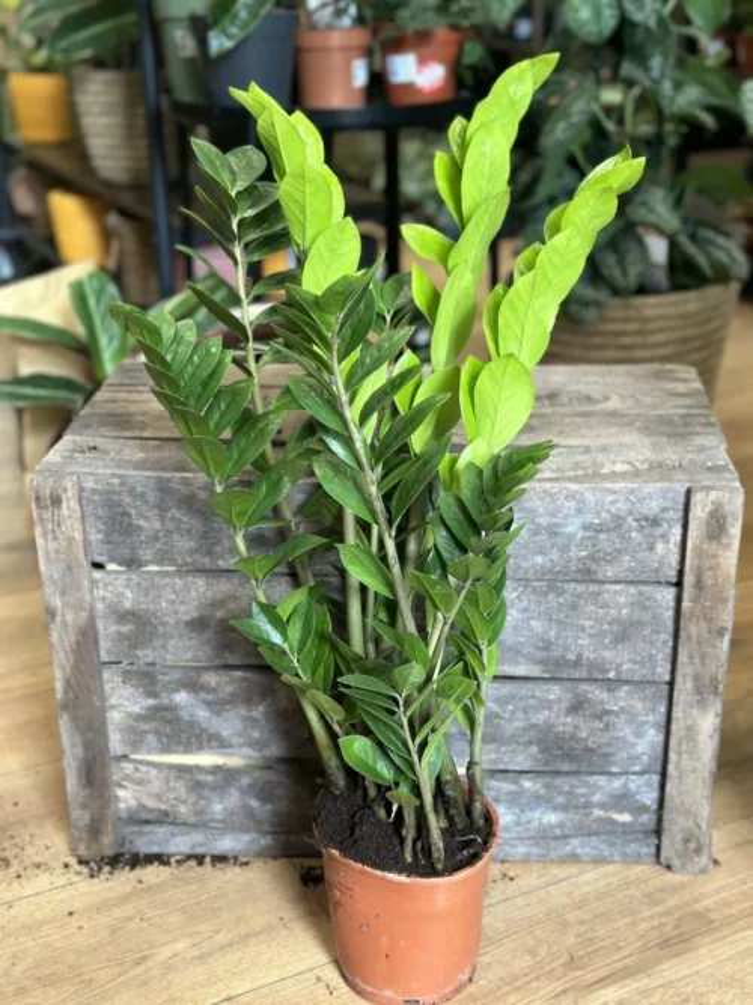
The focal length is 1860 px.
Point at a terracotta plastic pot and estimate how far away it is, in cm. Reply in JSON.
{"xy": [333, 68], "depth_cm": 237.9}
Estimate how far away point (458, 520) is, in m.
1.514
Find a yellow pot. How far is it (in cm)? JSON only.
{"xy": [41, 107], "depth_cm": 332.3}
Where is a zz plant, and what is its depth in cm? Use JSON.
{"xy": [378, 448], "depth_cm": 150.4}
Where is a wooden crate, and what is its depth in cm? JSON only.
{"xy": [547, 695], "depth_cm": 169.7}
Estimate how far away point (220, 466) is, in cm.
152.7
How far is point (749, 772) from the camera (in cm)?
188.5
